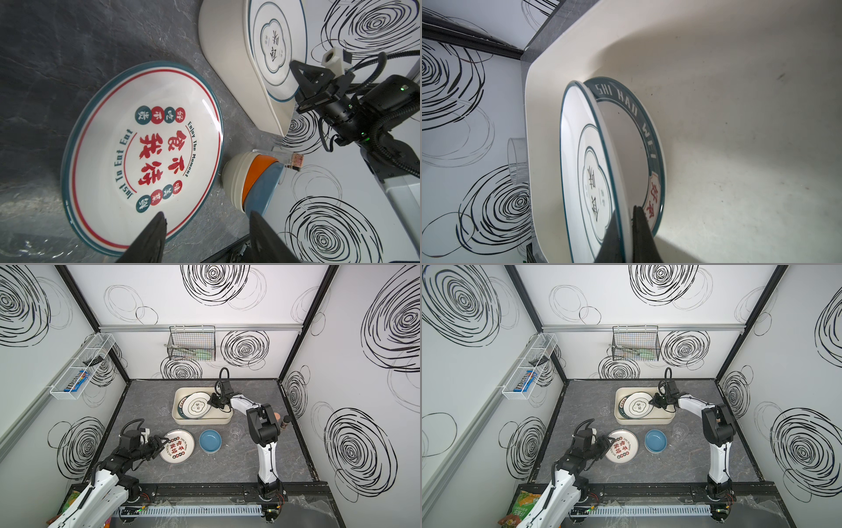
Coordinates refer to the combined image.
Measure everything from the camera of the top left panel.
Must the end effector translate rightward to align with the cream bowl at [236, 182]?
yep
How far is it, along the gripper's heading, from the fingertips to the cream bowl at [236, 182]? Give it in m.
0.138
